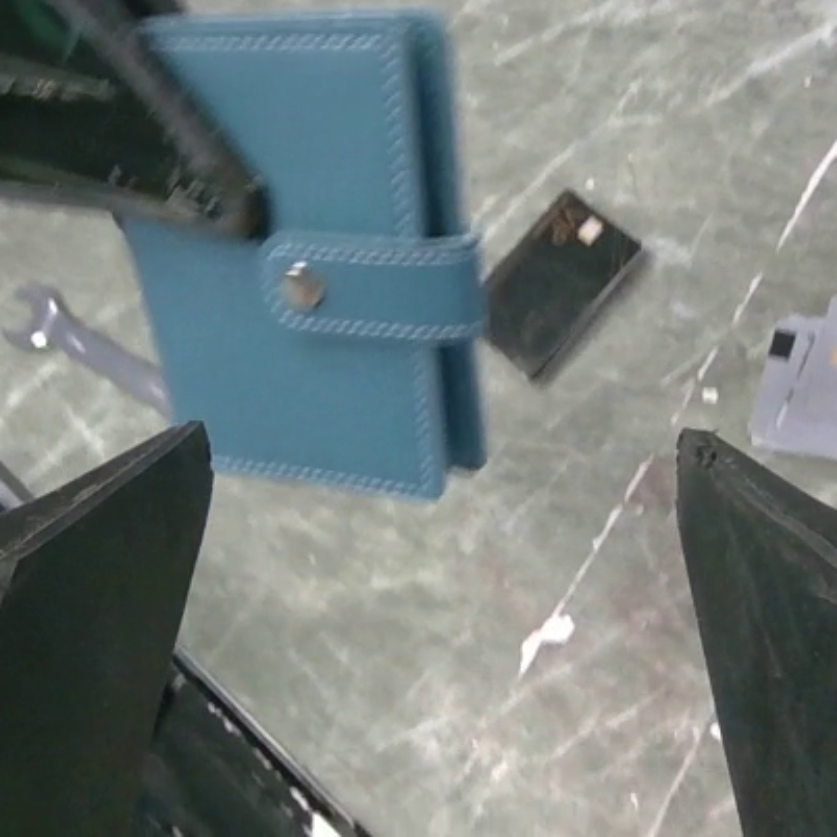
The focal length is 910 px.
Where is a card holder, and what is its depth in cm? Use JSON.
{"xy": [315, 321], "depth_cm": 19.0}
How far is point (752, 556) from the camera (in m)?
0.104
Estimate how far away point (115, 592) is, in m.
0.109
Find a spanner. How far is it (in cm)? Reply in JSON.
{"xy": [53, 332], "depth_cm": 58.6}
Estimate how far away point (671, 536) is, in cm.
40.2
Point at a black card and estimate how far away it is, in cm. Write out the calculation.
Location: (567, 265)
Opposite edges: (500, 348), (606, 219)
Apparent size = √((606 - 500)² + (348 - 219)²) = 167 px
Actual size ≈ 8.2 cm
Depth = focal length × actual size / apparent size = 910 × 8.2 / 167 = 44.7 cm
